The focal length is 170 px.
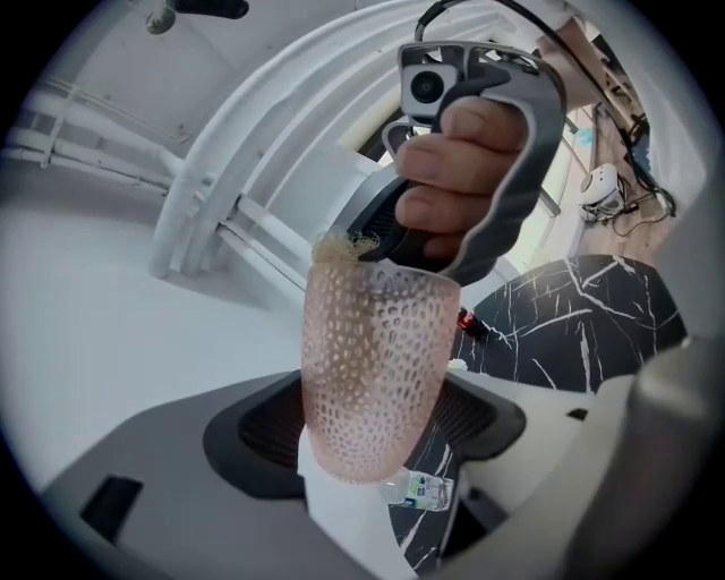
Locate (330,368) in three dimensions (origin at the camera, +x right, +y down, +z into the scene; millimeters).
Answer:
(-13, 30, 60)

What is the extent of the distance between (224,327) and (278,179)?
3.068 ft

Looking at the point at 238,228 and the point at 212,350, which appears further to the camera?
the point at 238,228

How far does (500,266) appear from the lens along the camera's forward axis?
33.66 inches

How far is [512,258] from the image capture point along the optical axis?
109.5 cm

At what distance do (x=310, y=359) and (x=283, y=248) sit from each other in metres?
0.85

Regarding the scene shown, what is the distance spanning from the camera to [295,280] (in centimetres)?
76.6

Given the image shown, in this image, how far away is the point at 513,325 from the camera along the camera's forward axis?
0.37 metres

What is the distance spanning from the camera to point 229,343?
61.4 cm

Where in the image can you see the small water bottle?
(423, 488)

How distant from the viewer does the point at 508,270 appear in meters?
0.85

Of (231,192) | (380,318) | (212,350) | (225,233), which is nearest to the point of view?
(380,318)

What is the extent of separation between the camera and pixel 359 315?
0.06 m

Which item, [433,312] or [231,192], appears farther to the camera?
[231,192]

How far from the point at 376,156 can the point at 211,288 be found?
4.714ft

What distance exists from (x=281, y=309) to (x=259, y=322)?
0.510ft

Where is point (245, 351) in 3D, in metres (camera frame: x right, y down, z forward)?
(-0.527, 0.283, 0.643)

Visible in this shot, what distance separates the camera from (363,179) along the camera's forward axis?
0.88 metres
